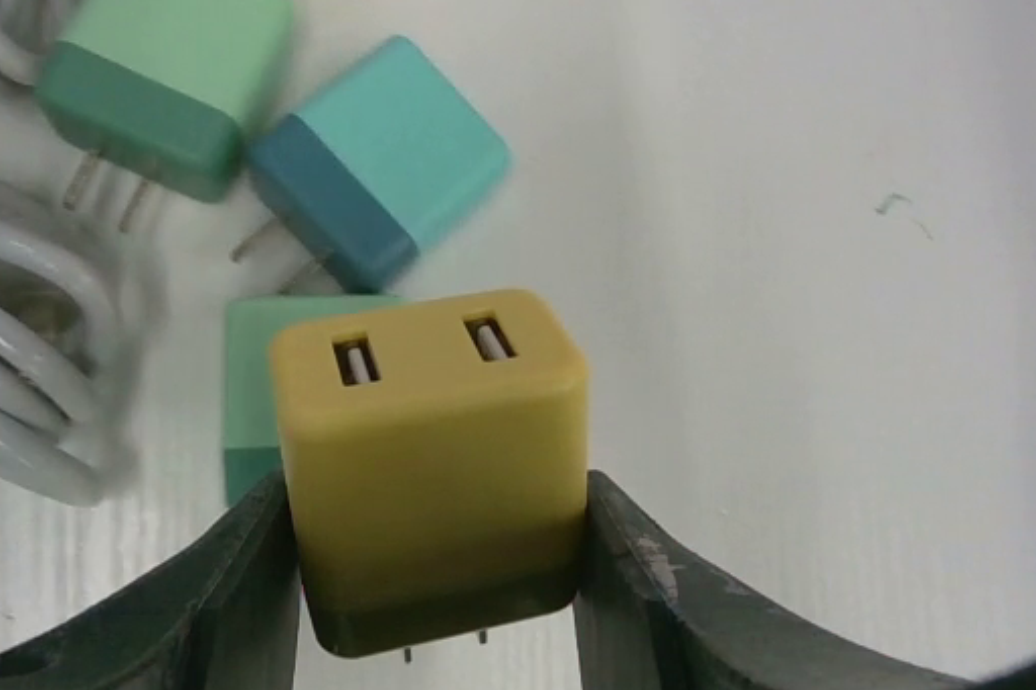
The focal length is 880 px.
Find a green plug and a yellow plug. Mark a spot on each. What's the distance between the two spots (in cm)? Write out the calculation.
Green plug: pixel (168, 59), depth: about 18.1 cm
Yellow plug: pixel (429, 393), depth: about 10.5 cm
Difference in the image plane: about 8.9 cm
Depth difference = 18.1 - 10.5 = 7.6 cm
Straight-line distance = sqrt(difference in the image plane^2 + depth difference^2) = sqrt(8.9^2 + 7.6^2) = 11.7 cm
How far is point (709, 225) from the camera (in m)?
0.227
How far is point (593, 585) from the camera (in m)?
0.123
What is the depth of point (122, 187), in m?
0.203
